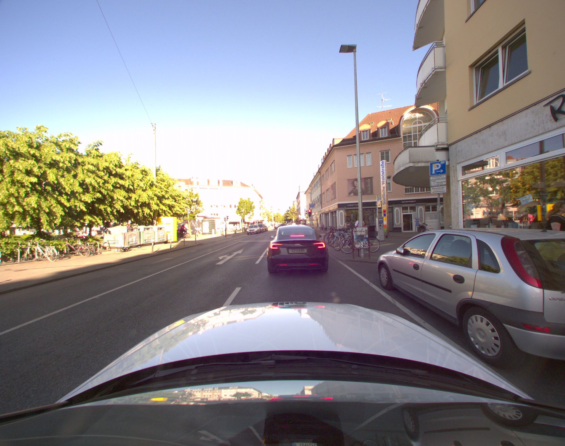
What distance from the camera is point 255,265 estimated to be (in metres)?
7.82

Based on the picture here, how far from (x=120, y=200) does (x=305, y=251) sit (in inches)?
598

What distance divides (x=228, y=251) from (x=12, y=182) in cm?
992

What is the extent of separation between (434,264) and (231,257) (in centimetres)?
805

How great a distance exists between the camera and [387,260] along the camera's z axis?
4667 mm

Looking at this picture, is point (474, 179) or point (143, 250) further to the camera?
point (143, 250)

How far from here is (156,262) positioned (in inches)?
387

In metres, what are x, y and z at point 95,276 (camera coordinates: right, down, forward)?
(-6.64, 1.86, 7.35)

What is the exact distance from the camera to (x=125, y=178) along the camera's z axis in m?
15.3

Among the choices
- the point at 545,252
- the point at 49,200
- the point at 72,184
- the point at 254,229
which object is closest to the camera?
the point at 545,252

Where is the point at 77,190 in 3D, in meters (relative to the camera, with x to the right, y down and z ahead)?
(-11.43, -1.71, 11.55)

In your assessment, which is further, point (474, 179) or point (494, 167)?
point (474, 179)

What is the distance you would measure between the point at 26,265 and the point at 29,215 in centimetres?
254

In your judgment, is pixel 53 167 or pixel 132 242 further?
pixel 132 242

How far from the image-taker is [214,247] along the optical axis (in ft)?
50.4

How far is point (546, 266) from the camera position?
2141 mm

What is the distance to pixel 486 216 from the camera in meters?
7.16

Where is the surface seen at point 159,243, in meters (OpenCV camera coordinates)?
(-10.76, 1.80, 17.88)

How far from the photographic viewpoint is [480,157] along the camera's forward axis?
7.23 meters

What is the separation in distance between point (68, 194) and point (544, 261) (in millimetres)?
18089

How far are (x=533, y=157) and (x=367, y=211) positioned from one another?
2093cm

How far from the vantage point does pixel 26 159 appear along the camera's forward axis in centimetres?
1003

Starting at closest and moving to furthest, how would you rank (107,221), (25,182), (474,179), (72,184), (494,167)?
(494,167), (474,179), (25,182), (72,184), (107,221)
